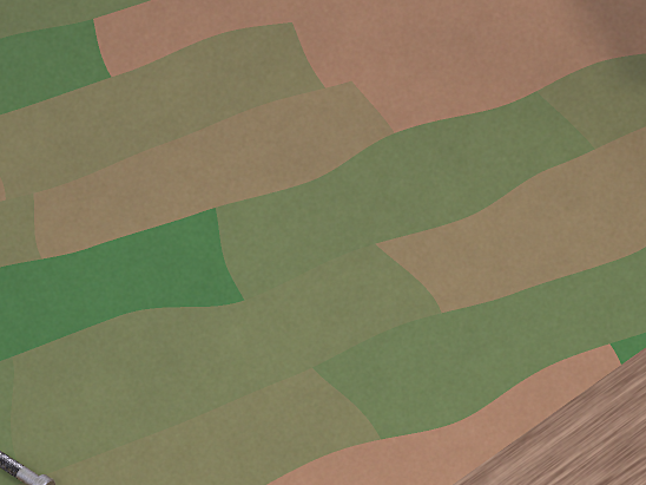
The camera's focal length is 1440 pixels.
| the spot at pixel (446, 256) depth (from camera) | 65.3 centimetres |
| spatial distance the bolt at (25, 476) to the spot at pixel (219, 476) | 7.9 centimetres |
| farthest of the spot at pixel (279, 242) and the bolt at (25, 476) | the spot at pixel (279, 242) |
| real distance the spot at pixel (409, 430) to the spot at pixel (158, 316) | 12.8 centimetres |
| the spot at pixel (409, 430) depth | 59.1 centimetres |
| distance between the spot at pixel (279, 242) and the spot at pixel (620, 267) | 15.4 centimetres |
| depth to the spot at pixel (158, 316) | 64.1 centimetres |
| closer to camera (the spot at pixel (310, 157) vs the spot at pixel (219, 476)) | the spot at pixel (219, 476) |
